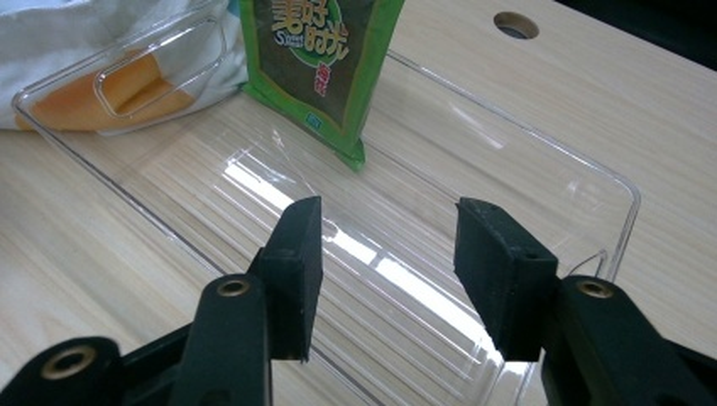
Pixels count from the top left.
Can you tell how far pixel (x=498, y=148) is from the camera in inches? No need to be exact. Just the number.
11
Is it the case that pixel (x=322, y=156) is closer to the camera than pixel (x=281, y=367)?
no
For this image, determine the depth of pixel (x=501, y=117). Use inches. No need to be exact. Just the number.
12
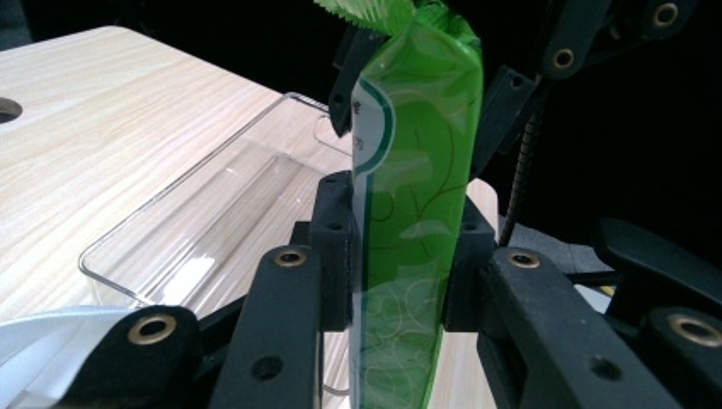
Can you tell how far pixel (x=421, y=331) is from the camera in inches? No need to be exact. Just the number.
4
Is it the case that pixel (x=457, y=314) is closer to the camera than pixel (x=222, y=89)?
yes
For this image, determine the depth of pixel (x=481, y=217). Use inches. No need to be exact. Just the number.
4
